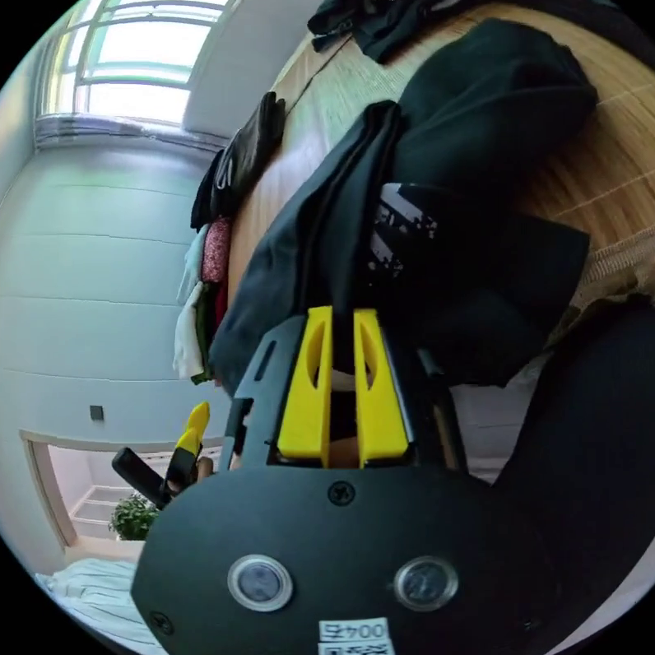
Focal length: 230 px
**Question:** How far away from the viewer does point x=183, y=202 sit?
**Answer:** 74.2 in

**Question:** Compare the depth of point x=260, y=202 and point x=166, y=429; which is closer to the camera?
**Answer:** point x=260, y=202

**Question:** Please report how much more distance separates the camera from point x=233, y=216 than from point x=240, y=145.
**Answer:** 10.7 in

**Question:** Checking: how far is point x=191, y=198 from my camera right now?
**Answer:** 76.0 in

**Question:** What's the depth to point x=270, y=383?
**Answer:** 3.2 in

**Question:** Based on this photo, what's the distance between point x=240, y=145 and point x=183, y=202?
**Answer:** 64.6 in

